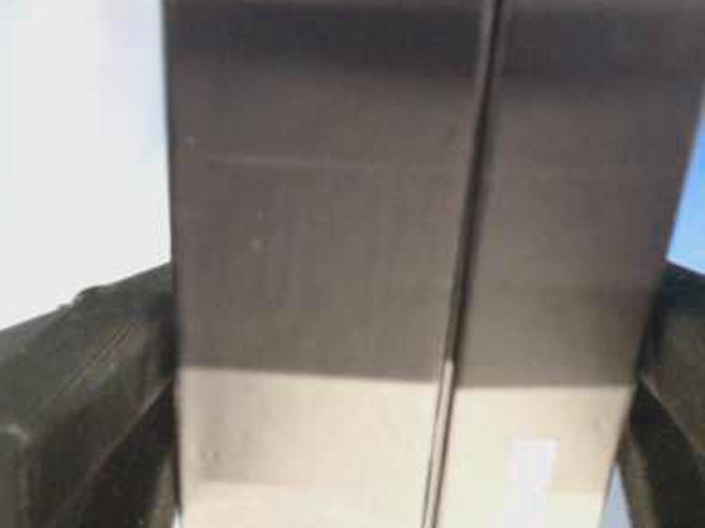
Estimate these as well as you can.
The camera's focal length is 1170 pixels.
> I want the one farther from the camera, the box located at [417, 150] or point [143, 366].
point [143, 366]
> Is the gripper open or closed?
Partly open, around an object
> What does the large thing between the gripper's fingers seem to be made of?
It looks like it could be cardboard, though the blur makes it hard to be certain.
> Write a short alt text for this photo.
A blurry close-up of a brownish-grey, box-like object with a dark lengthwise seam, between two dark gripper fingers.
